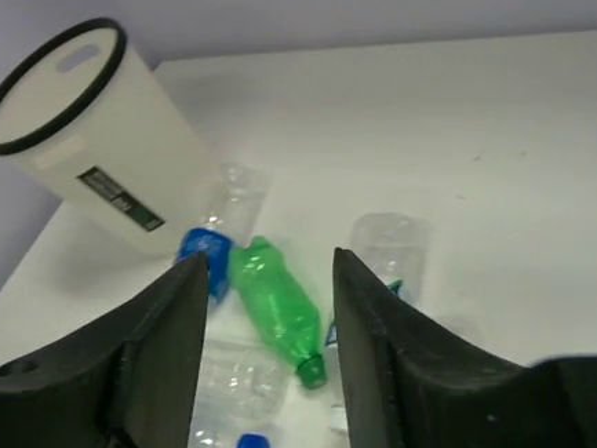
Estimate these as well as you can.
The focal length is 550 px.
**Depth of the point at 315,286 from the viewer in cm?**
57.7

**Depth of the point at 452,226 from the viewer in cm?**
54.5

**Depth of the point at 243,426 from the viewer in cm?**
52.2

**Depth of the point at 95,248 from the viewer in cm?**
77.5

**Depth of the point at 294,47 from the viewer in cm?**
85.4

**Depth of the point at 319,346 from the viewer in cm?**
51.8

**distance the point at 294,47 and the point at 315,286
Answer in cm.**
44.4

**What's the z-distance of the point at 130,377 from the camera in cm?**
7.6

